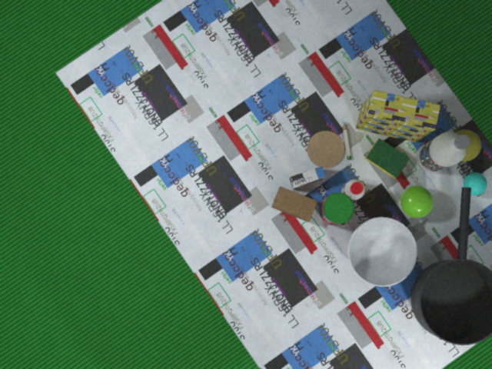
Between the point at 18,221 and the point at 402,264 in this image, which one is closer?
the point at 402,264

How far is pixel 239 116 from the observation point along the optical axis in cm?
209.5

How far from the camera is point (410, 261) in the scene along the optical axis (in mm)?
2025

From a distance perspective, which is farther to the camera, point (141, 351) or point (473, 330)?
point (141, 351)

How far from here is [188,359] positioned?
2.65m

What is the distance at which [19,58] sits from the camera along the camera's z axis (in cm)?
273.1

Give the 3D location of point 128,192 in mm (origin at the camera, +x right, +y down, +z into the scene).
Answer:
(-378, 26, 2696)

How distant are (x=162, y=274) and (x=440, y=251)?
38.20 inches

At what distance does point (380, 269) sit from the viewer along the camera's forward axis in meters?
2.06

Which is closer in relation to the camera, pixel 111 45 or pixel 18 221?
pixel 111 45

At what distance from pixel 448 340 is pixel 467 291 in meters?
0.14

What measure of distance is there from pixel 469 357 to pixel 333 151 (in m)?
0.98

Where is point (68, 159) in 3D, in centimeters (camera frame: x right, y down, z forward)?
(-57.2, -8.1, 270.4)

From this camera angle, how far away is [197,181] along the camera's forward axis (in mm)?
2081

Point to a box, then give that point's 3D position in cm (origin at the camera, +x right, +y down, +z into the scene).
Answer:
(307,177), at (14.9, -1.6, 201.4)

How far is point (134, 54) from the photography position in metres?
2.11

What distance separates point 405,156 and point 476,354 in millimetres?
916

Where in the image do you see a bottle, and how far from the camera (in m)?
[442,152], 1.875 m

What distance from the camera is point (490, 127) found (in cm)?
271.9
